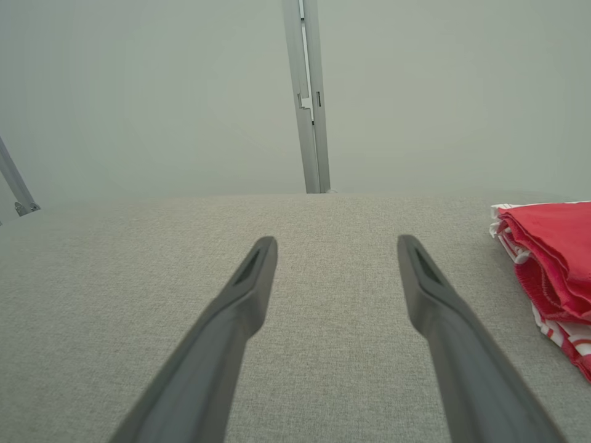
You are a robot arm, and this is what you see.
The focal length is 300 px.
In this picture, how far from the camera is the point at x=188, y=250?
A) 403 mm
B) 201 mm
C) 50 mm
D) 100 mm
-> A)
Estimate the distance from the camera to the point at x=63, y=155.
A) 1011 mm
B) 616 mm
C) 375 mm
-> A)
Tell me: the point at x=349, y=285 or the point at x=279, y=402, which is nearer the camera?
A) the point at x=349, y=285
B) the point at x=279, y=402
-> B)
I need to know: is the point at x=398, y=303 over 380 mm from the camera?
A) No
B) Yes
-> A)
